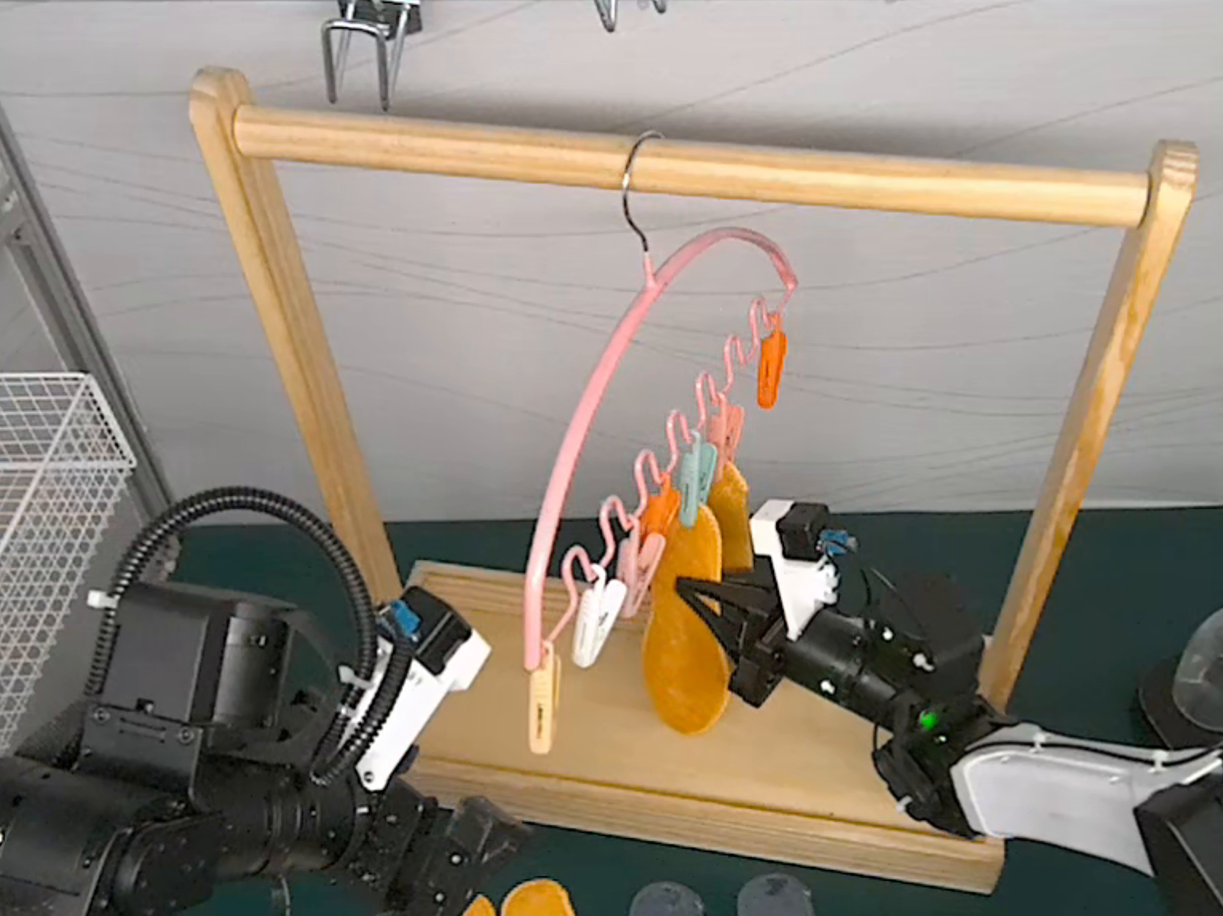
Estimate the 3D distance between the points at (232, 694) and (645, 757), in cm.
58.1
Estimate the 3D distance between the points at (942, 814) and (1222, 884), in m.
0.236
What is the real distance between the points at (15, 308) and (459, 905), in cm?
76.5
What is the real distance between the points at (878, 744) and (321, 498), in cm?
44.4
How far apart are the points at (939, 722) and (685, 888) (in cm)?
29.5
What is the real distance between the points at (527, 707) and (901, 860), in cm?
41.3
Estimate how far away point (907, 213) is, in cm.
62.4
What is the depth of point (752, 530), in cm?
78.2
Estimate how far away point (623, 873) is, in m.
0.984
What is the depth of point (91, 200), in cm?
97.4
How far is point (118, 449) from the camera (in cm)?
81.3
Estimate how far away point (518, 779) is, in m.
0.986
